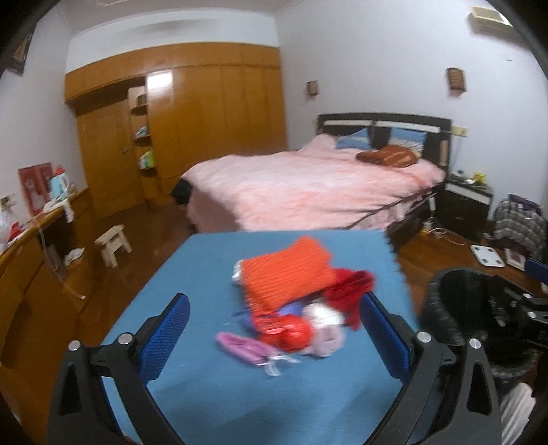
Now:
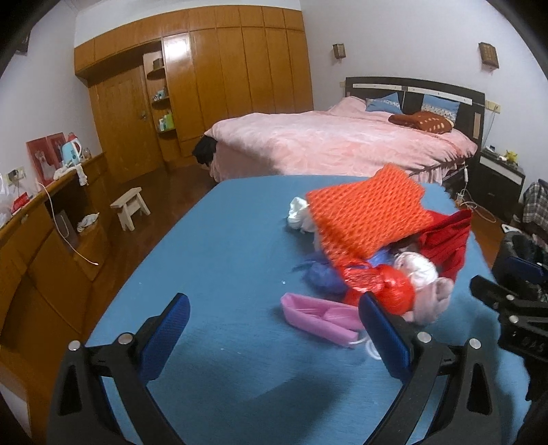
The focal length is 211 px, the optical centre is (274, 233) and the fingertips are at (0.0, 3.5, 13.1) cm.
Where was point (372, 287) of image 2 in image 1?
[274, 330]
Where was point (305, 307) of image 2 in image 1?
[232, 342]
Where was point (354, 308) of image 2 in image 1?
[259, 343]
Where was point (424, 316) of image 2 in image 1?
[316, 351]
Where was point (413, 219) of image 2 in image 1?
[315, 280]
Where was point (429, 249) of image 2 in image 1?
[334, 301]
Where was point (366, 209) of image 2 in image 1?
[280, 274]
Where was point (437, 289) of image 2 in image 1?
[325, 332]
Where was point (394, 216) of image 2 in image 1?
[301, 278]
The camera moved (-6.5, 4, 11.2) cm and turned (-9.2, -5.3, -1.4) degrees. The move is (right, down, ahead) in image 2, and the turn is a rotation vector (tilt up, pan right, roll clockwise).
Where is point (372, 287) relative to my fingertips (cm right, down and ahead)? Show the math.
Match in image 1: (274, 330)
Lens distortion: too large to triangulate
Estimated depth ≈ 17.0 cm
Right of the camera ≈ 8.8 cm
Down from the camera ≈ 4.9 cm
Offset = (right, down, depth) - fingertips = (8.8, 4.9, 17.0) - (0.0, 3.5, 13.1) = (8.8, 1.4, 3.9) cm
Would the fingertips close on that exact spot? no
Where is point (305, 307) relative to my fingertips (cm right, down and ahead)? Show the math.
Match in image 1: (232, 342)
Lens distortion: too large to triangulate
Estimated depth ≈ 17.9 cm
Right of the camera ≈ 2.8 cm
Down from the camera ≈ 6.6 cm
Offset = (right, down, depth) - fingertips = (2.8, 6.6, 17.9) - (0.0, 3.5, 13.1) = (2.8, 3.1, 4.8) cm
Would the fingertips close on that exact spot? no
